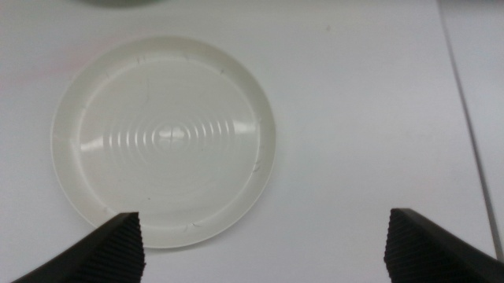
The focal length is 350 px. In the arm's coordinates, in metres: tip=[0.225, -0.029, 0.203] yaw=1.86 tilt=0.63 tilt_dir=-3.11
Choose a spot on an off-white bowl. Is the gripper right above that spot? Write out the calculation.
Off-white bowl: pixel (164, 141)
Where the gripper would land: (219, 236)
Gap right in the image ≈ -0.050 m
Gap up in the image ≈ 0.081 m
Image right, in the arm's axes = (cos(yaw), sin(yaw)) = (cos(1.86), sin(1.86)) = (-0.285, 0.958)
Image up, in the arm's axes = (-sin(yaw), cos(yaw)) = (-0.958, -0.285)
Move = gap right × image right + gap up × image up = -0.050 × (-0.285, 0.958) + 0.081 × (-0.958, -0.285) = (-0.063, -0.071) m
New position = tip + move = (0.225, -0.029) + (-0.063, -0.071) = (0.162, -0.100) m
Length of the move = √((-0.063)² + (-0.071)²) = 0.095 m
Lined up (within 0.02 m)? 0.095 ≥ 0.02, so no
